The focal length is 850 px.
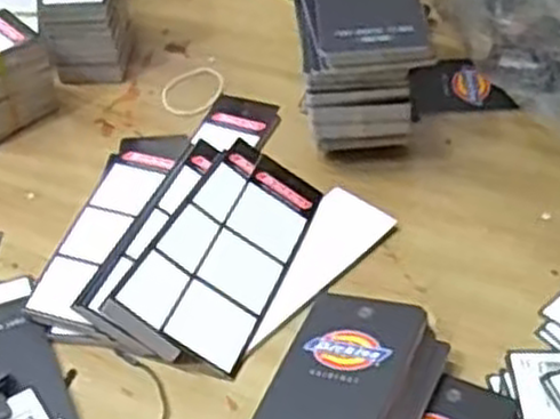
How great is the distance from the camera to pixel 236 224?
407 mm

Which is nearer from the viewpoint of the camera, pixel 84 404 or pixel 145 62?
pixel 84 404

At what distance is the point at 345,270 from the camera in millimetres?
410

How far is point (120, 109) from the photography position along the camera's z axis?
19.88 inches

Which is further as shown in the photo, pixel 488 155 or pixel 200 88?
pixel 200 88

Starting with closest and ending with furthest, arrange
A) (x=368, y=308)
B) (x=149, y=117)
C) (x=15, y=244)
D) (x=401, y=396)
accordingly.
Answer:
(x=401, y=396) → (x=368, y=308) → (x=15, y=244) → (x=149, y=117)

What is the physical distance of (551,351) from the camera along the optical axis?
0.366 metres

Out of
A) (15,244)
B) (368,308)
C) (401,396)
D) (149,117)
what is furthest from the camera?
(149,117)

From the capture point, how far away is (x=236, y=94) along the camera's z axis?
0.514 m

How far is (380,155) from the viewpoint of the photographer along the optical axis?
1.550ft

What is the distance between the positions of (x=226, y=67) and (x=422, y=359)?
0.251 metres

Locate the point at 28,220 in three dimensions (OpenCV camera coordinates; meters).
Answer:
(-0.132, 0.006, 0.443)

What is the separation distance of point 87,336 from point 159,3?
274 mm

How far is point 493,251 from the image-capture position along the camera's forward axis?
1.366 ft

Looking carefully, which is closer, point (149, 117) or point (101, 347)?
point (101, 347)

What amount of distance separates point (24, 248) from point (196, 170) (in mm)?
96

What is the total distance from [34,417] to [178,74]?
24.9 centimetres

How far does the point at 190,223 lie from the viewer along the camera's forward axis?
0.397 m

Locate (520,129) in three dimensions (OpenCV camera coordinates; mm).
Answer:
(130, -43, 478)

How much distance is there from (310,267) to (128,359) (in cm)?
9.7

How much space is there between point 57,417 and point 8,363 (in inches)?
1.38

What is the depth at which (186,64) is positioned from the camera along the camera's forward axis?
0.532 metres

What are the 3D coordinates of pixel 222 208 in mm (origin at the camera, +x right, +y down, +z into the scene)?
(-28, 0, 409)
